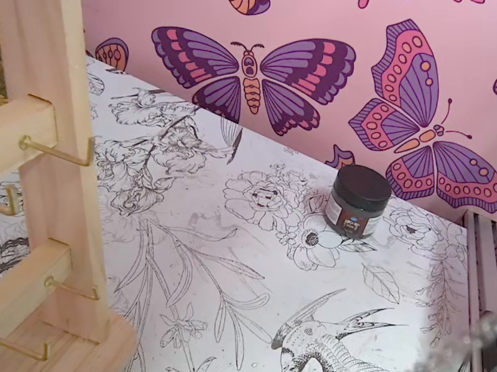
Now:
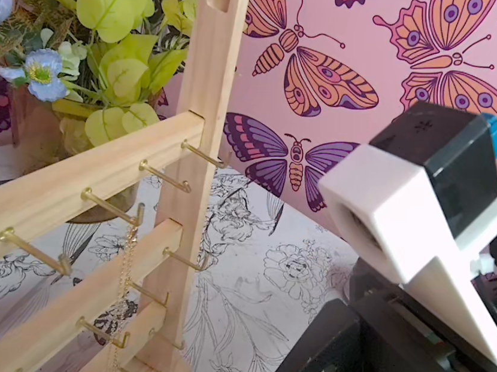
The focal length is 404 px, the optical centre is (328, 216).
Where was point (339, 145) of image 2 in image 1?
[299, 44]
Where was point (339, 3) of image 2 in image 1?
out of view
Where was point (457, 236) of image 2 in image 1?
moved
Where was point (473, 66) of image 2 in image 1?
out of view
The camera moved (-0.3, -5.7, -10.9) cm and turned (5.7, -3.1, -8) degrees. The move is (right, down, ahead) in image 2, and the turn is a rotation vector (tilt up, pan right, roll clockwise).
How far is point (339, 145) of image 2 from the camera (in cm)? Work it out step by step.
In image 1: (299, 44)
Lens distortion: small, but non-square pixels can throw off triangulation
Depth ≈ 71.4 cm
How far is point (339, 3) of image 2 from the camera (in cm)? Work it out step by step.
In image 1: out of view, so can't triangulate
Depth ≈ 62.8 cm
